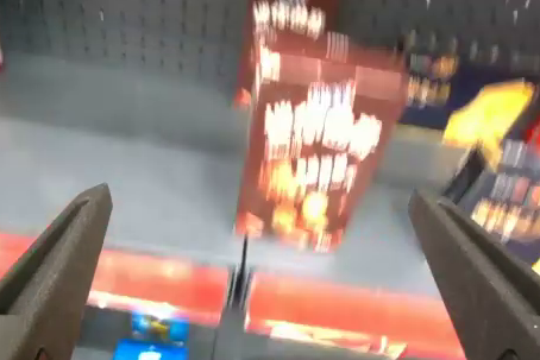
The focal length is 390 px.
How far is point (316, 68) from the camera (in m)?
0.234
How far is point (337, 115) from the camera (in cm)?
24.3
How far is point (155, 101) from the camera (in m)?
0.446
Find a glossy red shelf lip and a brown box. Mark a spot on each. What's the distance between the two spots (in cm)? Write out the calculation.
Glossy red shelf lip: pixel (381, 319), depth: about 30.4 cm
Brown box: pixel (330, 84), depth: about 23.3 cm
Gap across the image: about 17.1 cm
Depth gap = 30.4 - 23.3 = 7.1 cm
Straight-line distance = sqrt(gap across the image^2 + depth gap^2) = sqrt(17.1^2 + 7.1^2) = 18.5 cm
